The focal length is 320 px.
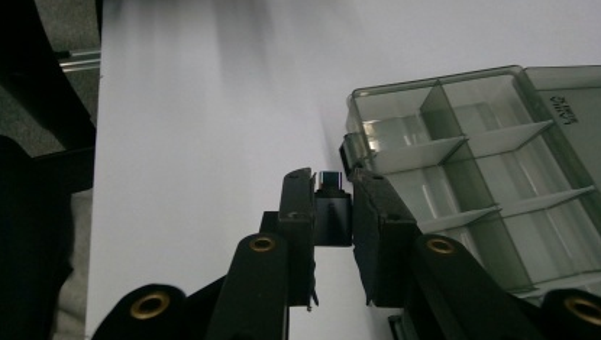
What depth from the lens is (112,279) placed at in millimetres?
206

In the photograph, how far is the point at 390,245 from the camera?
72mm

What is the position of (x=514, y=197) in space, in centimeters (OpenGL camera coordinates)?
(15.7, -2.0, -22.8)

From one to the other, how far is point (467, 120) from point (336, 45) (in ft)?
0.429

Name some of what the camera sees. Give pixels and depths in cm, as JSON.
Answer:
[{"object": "small dark block", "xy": [330, 207], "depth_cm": 9.1}]

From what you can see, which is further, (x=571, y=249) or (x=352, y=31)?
(x=352, y=31)

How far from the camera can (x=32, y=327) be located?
0.754ft

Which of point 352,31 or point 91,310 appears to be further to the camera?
point 352,31

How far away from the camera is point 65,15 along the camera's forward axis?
1.275 m

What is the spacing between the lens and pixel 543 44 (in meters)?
0.291

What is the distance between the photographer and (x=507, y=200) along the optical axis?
0.227m

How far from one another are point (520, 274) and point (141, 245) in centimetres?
23.7

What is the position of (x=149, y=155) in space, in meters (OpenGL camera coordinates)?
(-0.116, 0.011, -0.242)

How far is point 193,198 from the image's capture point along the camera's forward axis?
0.229 meters

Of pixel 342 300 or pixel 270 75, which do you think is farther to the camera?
pixel 270 75

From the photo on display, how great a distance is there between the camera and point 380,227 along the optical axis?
71mm

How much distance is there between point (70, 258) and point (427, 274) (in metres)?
0.318

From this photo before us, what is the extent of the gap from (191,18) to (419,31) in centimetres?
21.6
